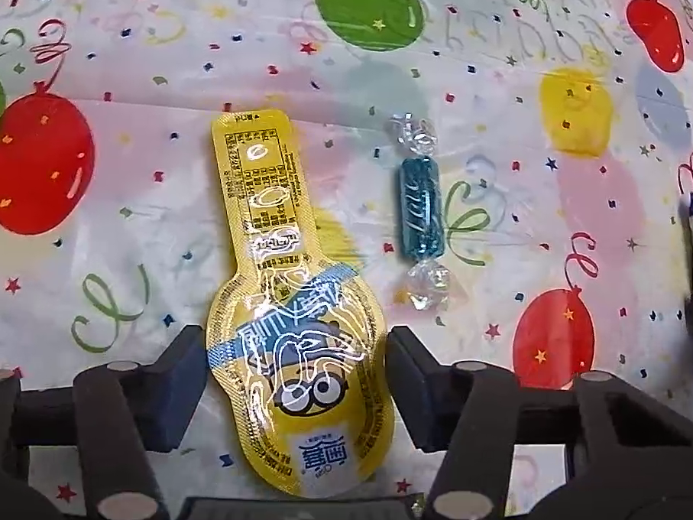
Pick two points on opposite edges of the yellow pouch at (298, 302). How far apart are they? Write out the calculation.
True span ≈ 4.8 cm
Endpoints: (208, 310), (374, 297)
Apparent span = sqrt((374 - 208)^2 + (310 - 297)^2) = 167 px
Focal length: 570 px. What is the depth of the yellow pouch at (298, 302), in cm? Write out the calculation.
Distance = focal length * true span / apparent span = 570 * 4.8 / 167 = 16.4 cm
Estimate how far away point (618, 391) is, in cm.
8.4
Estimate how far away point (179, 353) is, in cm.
12.8
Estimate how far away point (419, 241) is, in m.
0.187
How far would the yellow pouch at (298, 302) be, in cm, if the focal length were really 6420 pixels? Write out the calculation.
Distance = focal length * true span / apparent span = 6420 * 4.8 / 167 = 184.5 cm
